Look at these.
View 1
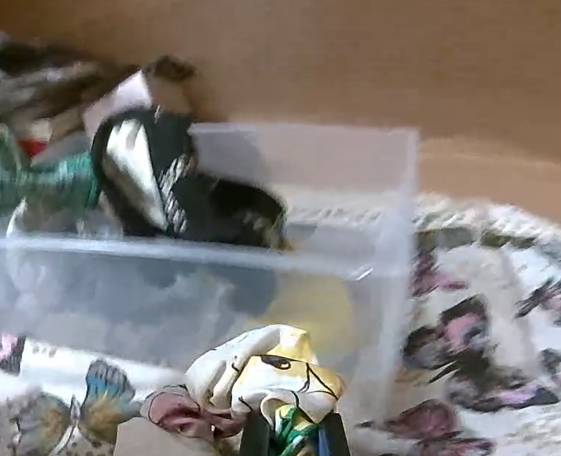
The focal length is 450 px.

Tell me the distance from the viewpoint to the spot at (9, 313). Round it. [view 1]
about 21 centimeters

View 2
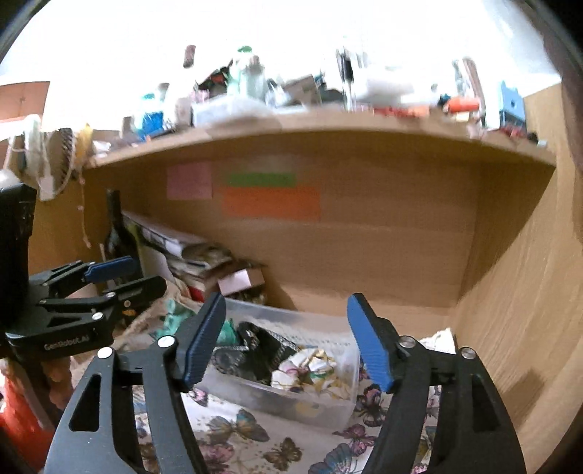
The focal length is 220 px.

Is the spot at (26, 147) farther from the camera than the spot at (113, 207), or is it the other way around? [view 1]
the spot at (26, 147)

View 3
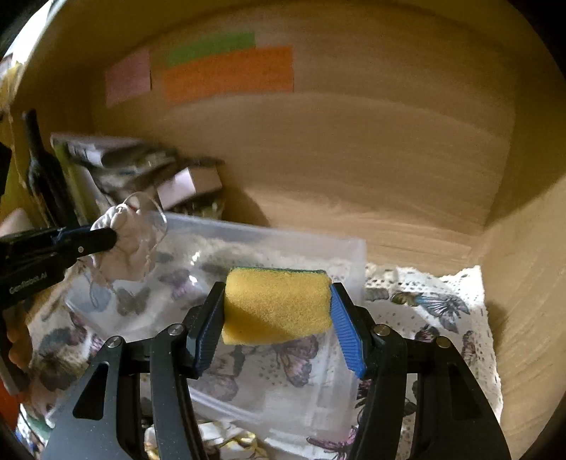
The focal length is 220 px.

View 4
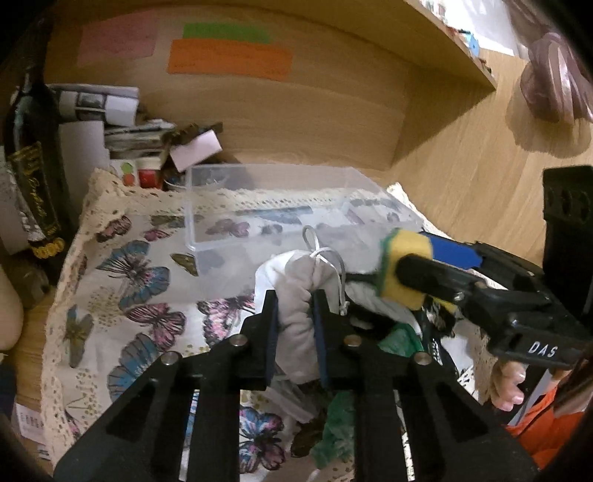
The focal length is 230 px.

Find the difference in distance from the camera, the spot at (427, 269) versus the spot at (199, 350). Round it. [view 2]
about 30 centimeters

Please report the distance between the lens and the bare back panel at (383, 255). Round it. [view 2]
about 40 centimeters

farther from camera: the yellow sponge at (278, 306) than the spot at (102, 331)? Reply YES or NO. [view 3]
NO

